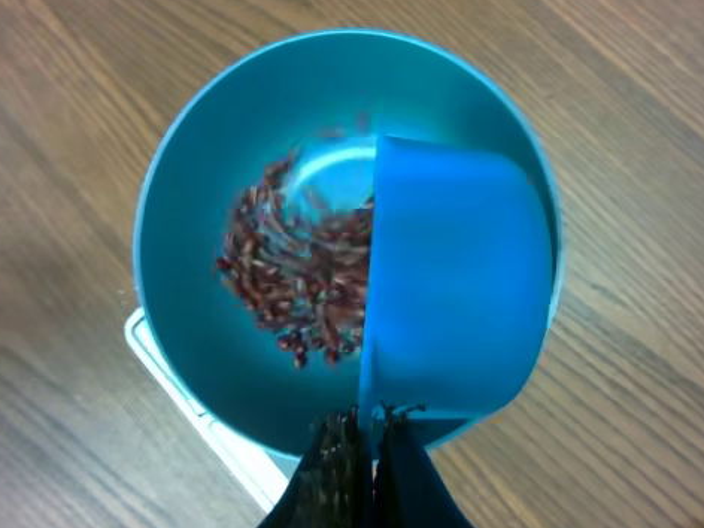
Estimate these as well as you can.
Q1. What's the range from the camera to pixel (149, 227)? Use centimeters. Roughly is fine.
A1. About 20cm

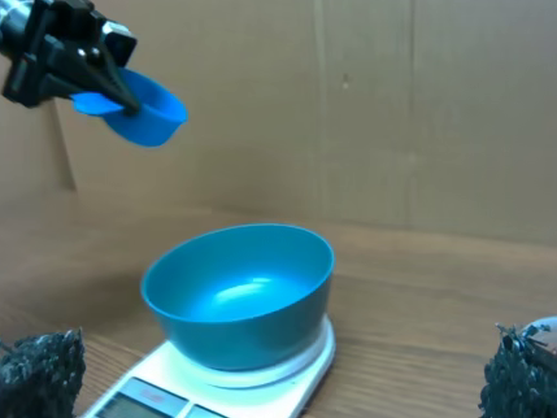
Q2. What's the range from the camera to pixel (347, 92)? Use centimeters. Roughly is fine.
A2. About 63cm

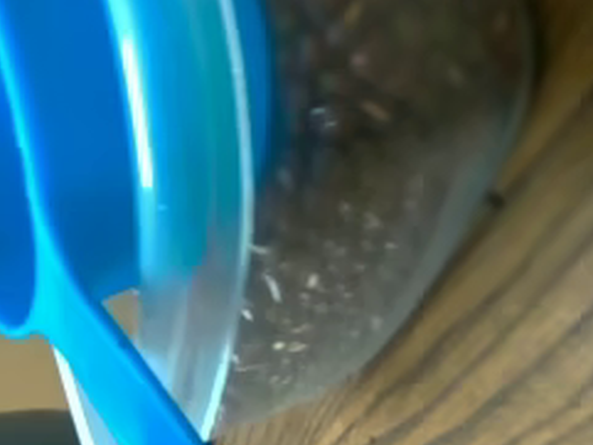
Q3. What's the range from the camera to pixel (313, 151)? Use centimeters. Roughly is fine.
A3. About 12cm

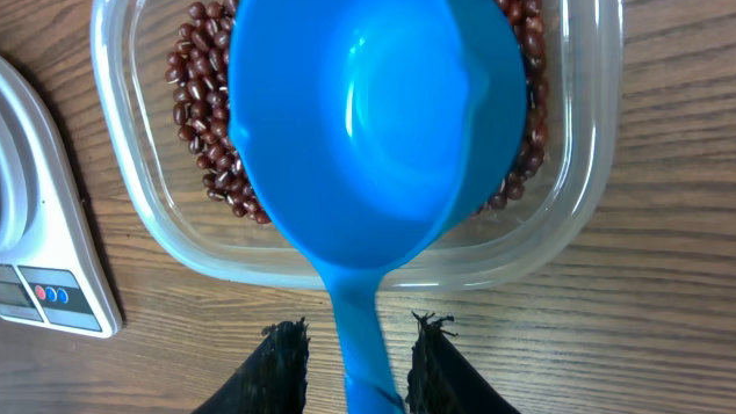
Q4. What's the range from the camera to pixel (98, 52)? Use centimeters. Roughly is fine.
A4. About 13cm

